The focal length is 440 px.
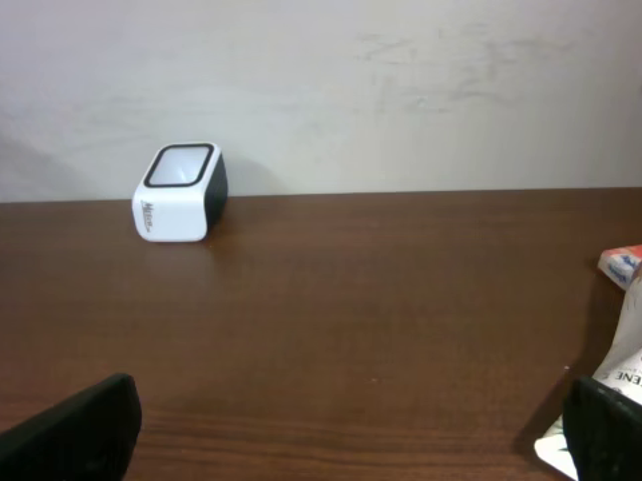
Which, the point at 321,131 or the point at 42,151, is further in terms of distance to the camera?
the point at 42,151

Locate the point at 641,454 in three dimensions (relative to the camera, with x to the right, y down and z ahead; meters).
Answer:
(0.053, 0.035, 0.067)

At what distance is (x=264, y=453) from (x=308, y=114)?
1.434 ft

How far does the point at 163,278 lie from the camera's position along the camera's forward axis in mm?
475

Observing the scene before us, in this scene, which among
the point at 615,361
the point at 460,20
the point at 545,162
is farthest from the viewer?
the point at 545,162

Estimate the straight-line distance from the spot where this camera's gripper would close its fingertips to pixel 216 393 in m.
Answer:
0.260

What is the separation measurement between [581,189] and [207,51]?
1.758 feet

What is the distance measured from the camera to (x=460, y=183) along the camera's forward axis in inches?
23.88

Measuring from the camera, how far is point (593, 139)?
1.808ft

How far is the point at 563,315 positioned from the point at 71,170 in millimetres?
688

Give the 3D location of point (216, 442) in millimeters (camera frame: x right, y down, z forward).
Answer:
(-68, 133, 290)

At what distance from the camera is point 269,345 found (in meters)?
0.367

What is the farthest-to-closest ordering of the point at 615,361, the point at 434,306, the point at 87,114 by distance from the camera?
the point at 87,114 → the point at 434,306 → the point at 615,361

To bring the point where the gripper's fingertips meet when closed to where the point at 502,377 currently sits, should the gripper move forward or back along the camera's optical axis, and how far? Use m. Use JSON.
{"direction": "forward", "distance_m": 0.215}

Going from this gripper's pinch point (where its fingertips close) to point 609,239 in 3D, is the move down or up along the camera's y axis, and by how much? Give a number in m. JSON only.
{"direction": "up", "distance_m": 0.035}

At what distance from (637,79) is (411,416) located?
0.510m

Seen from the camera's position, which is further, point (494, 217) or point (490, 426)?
point (494, 217)

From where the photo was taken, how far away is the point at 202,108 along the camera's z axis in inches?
23.81

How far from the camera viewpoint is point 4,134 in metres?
0.663

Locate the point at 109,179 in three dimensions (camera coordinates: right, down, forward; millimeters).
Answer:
(-320, -92, 677)

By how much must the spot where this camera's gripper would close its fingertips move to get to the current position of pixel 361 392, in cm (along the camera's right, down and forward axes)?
(2.4, 7.5, 21.9)

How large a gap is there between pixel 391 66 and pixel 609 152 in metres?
0.316

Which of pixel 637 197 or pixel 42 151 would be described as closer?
pixel 637 197

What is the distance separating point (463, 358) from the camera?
329 millimetres

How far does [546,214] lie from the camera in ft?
1.719

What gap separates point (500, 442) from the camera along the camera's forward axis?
26.5 cm

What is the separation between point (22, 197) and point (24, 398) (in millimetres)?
481
